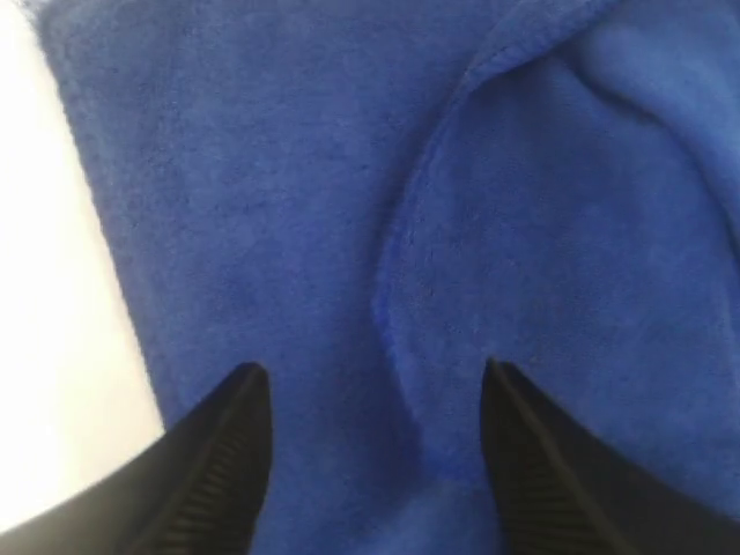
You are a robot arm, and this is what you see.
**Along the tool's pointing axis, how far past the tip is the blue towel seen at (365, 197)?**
Around 49 millimeters.

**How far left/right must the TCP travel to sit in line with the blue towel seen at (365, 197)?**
2 millimeters left.

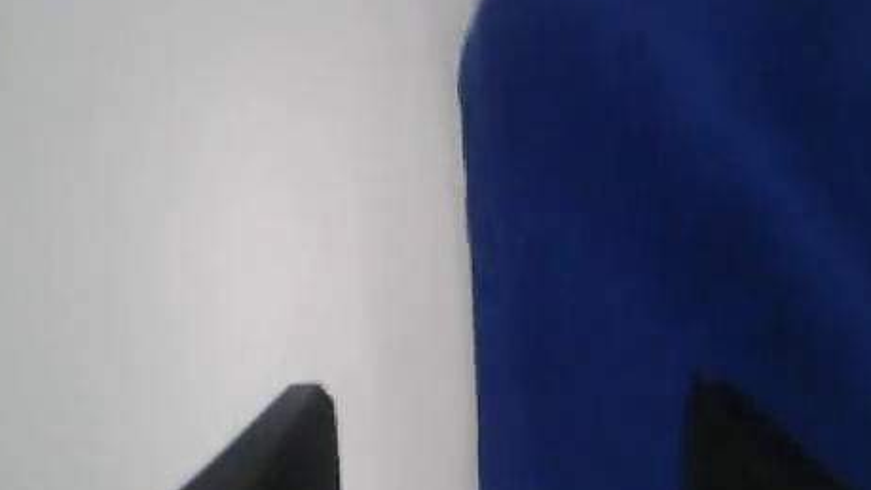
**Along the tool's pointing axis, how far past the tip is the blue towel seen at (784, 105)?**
Around 71 millimeters.

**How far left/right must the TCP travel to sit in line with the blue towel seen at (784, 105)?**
53 millimeters right.

